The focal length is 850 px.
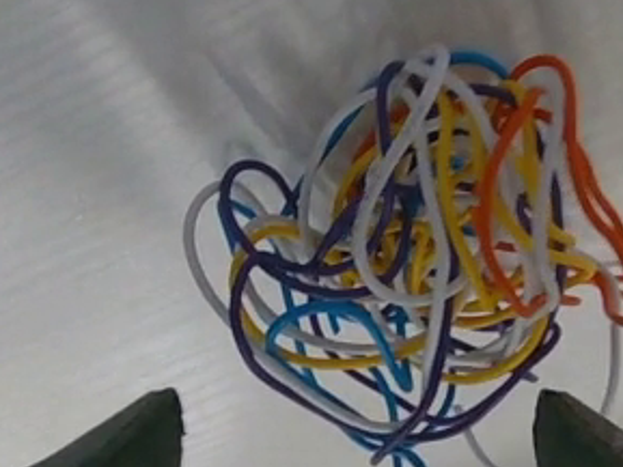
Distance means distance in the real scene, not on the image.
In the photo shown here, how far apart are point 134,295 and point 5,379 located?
4.7cm

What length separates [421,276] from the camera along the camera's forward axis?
14.5 cm

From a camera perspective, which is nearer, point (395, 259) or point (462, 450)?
point (395, 259)

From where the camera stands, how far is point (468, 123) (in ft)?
0.44

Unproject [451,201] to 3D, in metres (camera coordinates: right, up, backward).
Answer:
(0.022, 0.005, -0.135)

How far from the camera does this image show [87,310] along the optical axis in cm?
19.6

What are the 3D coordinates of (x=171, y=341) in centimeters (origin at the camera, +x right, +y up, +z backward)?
(-3.3, -2.6, -20.4)

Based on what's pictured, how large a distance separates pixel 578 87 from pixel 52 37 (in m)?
0.09

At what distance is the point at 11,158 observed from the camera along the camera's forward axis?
0.16 m

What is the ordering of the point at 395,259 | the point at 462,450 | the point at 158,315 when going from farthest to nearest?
the point at 462,450
the point at 158,315
the point at 395,259

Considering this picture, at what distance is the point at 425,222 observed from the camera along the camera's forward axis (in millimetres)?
141

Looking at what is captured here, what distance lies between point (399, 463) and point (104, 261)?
0.372ft

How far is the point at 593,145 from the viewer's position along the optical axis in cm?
16.6

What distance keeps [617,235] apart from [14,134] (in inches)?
4.89

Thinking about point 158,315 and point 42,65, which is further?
point 158,315

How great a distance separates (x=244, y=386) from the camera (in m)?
0.22

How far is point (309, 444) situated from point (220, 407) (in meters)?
0.03

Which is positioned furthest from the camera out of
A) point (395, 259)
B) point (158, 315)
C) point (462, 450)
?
point (462, 450)

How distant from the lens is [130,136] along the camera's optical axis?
0.530 feet

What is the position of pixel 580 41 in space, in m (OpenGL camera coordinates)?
(0.048, 0.034, -0.150)

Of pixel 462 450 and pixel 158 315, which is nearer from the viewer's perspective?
pixel 158 315

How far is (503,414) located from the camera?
23.3 cm
